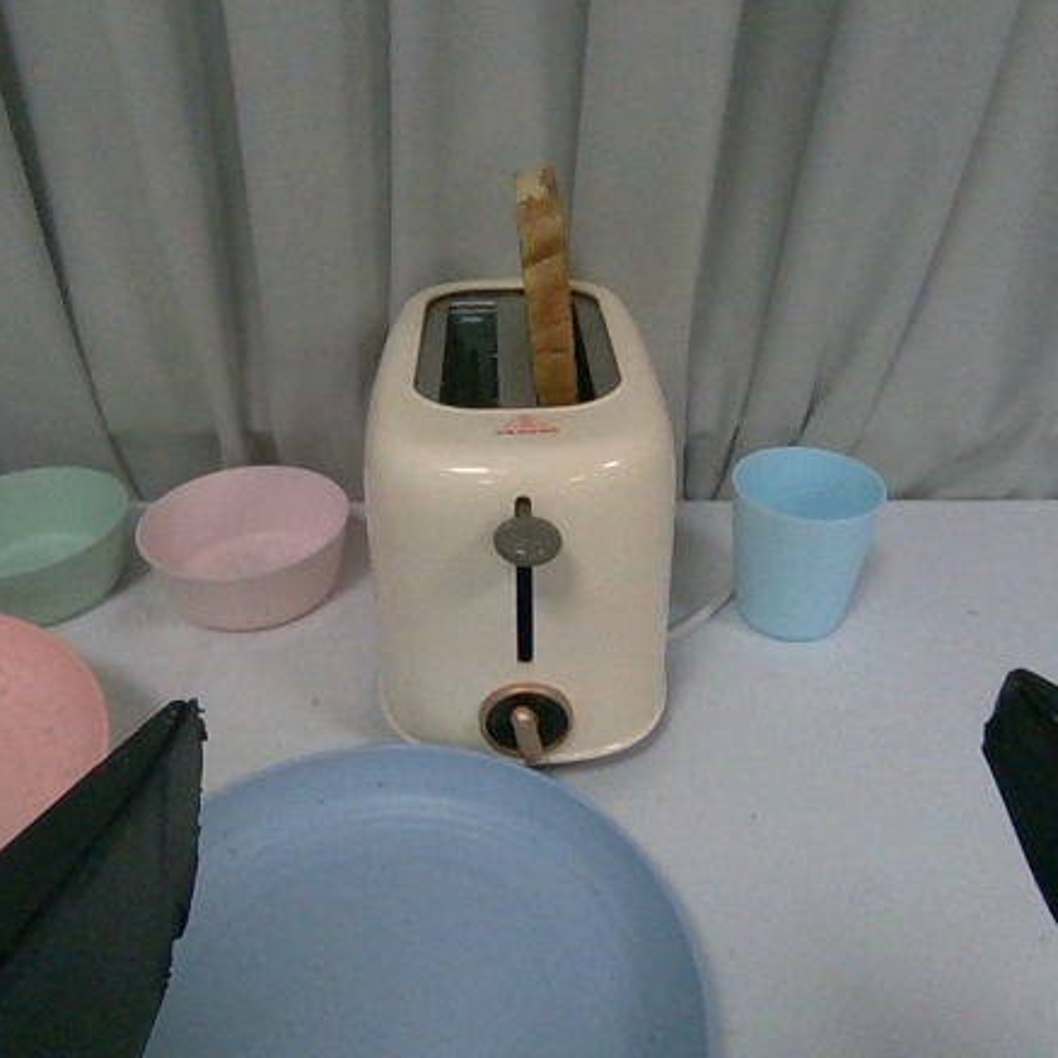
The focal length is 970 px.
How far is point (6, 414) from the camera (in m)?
0.60
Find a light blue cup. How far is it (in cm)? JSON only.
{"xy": [807, 539], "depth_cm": 46.4}
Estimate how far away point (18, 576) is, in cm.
50.7
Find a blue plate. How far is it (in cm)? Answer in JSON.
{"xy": [431, 911], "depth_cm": 36.6}
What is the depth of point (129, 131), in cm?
49.8
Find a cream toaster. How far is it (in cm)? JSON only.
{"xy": [522, 554], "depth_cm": 34.1}
